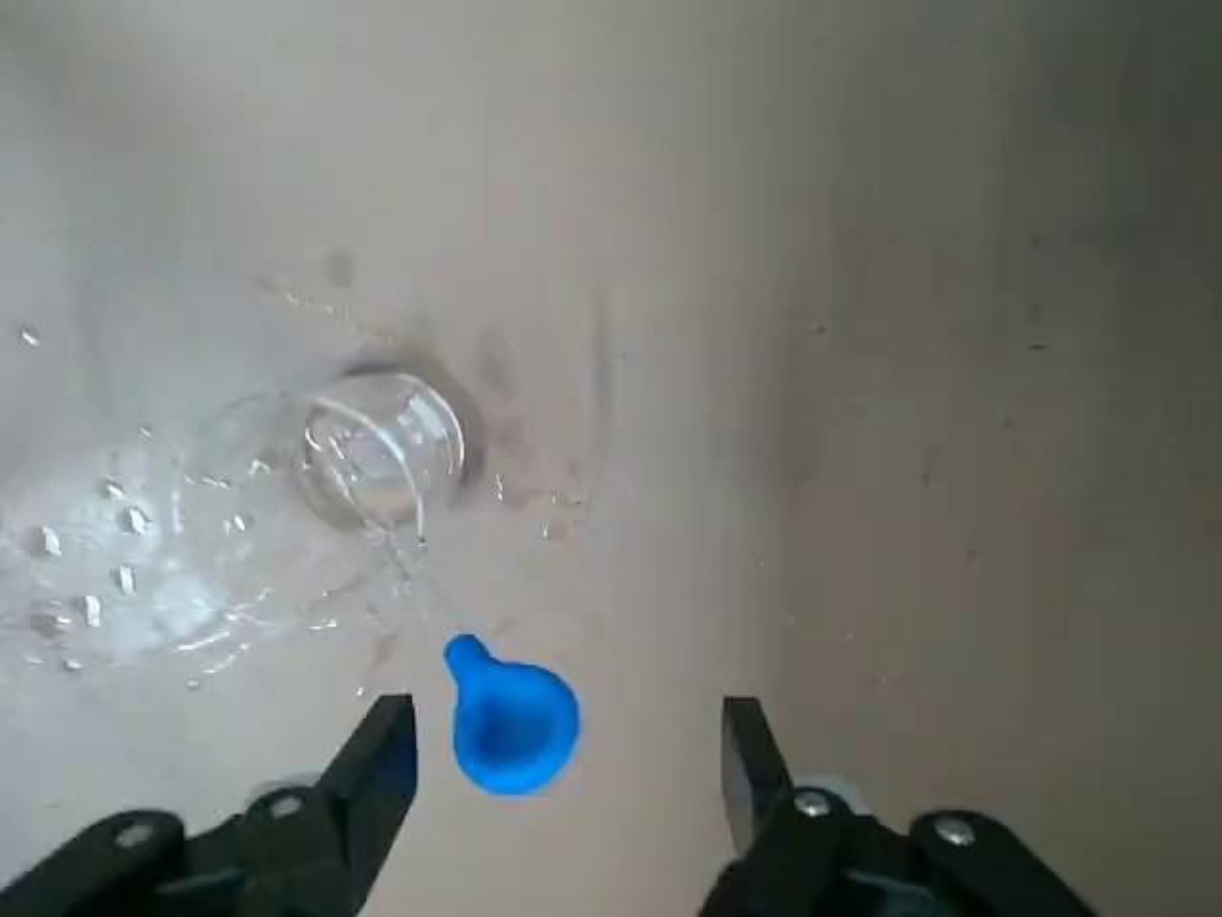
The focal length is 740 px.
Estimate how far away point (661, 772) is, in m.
0.437
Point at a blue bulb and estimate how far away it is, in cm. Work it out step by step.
Position in the image: (516, 711)
Edge pixels: (510, 663), (521, 793)
Span in pixels = sqrt((521 - 510)^2 + (793 - 663)^2) = 130 px
True span ≈ 3.6 cm
Distance = focal length * true span / span in pixels = 740 * 3.6 / 130 = 20.5 cm
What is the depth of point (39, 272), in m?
0.362
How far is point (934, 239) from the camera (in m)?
0.380
